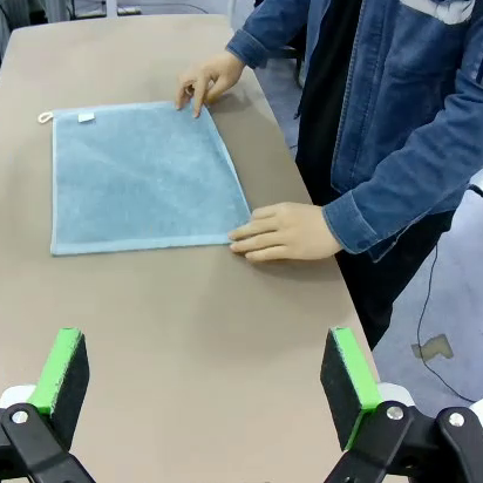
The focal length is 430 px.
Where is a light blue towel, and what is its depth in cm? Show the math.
Position in the image: (147, 179)
Endpoints: (53, 182), (233, 170)
Apparent span = √((233 − 53)² + (182 − 170)²) = 180 px
Real span ≈ 32.0 cm
Depth = focal length × real span / apparent span = 430 × 32.0 / 180 = 76.4 cm
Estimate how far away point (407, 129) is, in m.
0.555
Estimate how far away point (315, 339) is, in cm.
58.6
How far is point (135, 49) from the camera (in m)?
0.968
